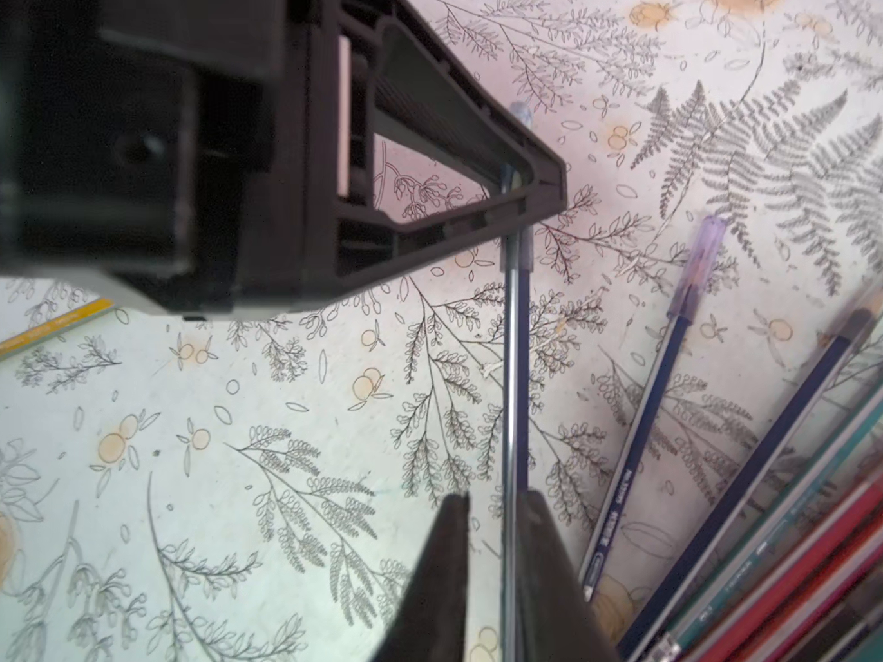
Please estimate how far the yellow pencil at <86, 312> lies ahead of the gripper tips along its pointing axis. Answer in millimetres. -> around 118 millimetres
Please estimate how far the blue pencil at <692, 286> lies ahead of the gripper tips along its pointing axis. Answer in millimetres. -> around 94 millimetres
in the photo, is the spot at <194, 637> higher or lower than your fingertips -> lower
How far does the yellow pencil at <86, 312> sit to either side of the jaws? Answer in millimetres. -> left: 199 millimetres
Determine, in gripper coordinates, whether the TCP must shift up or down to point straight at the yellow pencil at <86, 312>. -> down
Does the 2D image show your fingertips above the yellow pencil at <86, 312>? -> no
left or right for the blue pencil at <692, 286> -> right
